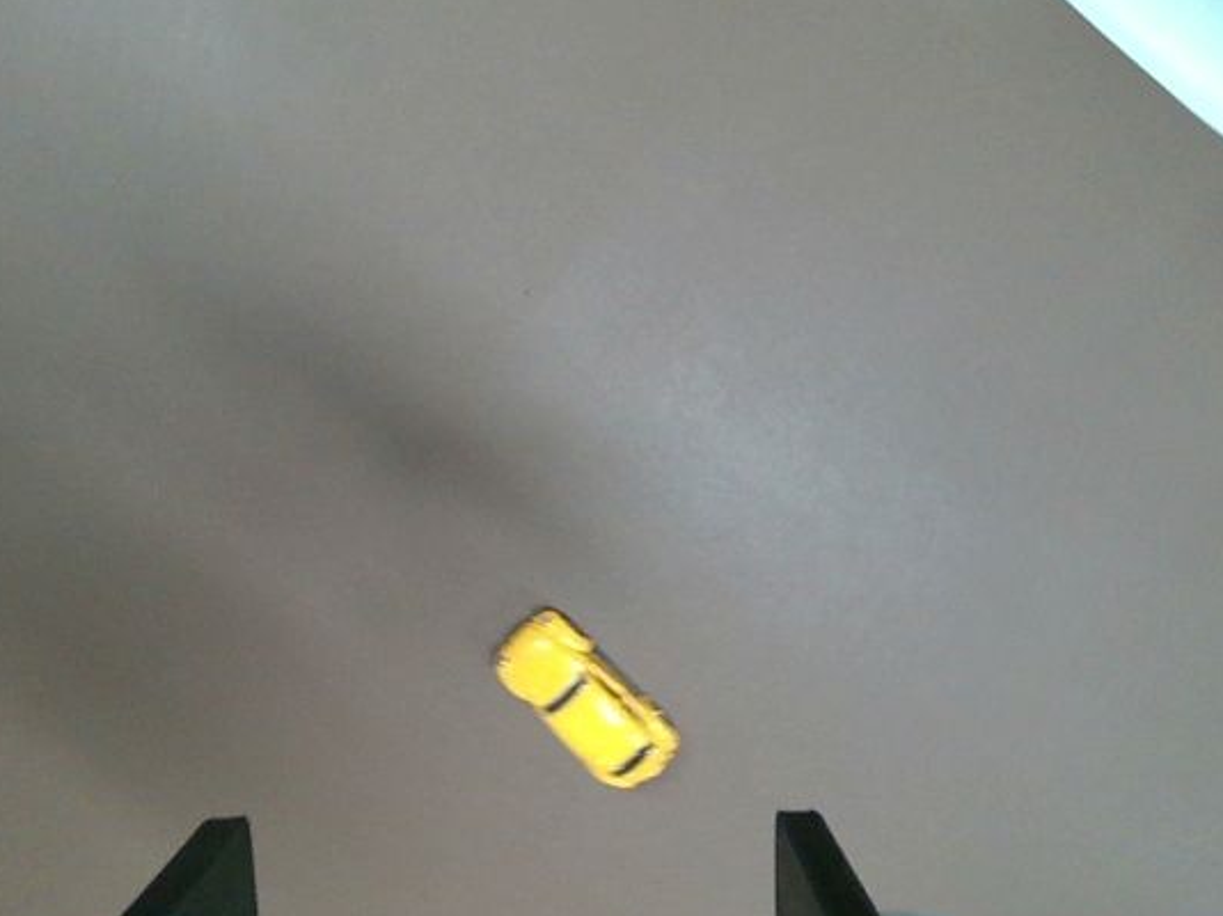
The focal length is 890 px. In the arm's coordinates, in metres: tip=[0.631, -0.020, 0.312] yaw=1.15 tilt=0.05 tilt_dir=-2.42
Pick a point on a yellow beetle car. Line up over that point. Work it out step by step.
Yellow beetle car: at (603, 717)
Spot straight below the gripper: (579, 559)
Offset right in the image ≈ 0.012 m
Offset up in the image ≈ -0.077 m
Image right, in the arm's axes = (cos(yaw), sin(yaw)) = (cos(1.15), sin(1.15)) = (0.408, 0.913)
Image up, in the arm's axes = (-sin(yaw), cos(yaw)) = (-0.913, 0.408)
Move = offset right * image right + offset up * image up = 0.012 * (0.408, 0.913) + (-0.077) * (-0.913, 0.408) = (0.075, -0.020) m
Target = tip + move = (0.631, -0.020) + (0.075, -0.020) = (0.706, -0.040) m
Distance to move = sqrt(0.075^2 + (-0.020)^2) = 0.078 m
Lined up before the move (within 0.02 m)? 0.078 >= 0.02, so no
